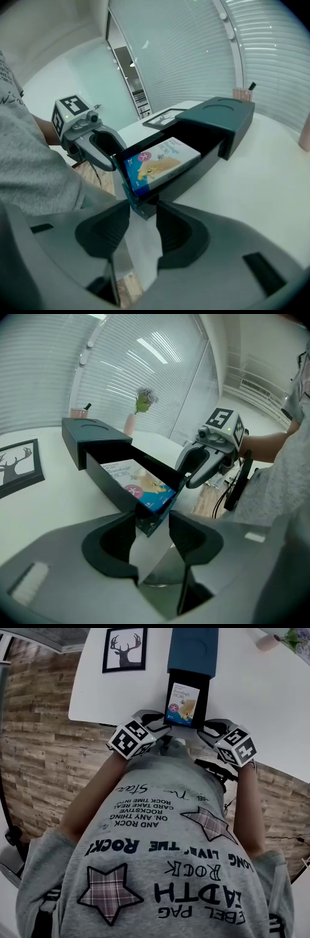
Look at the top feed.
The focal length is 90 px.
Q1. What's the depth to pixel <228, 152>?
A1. 6.4 inches from the camera.

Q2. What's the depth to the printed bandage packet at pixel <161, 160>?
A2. 6.0 inches from the camera.

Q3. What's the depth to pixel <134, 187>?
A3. 5.1 inches from the camera.

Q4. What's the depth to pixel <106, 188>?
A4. 45.3 inches from the camera.

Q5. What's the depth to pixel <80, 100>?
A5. 5.9 inches from the camera.

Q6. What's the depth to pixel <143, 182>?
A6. 5.3 inches from the camera.

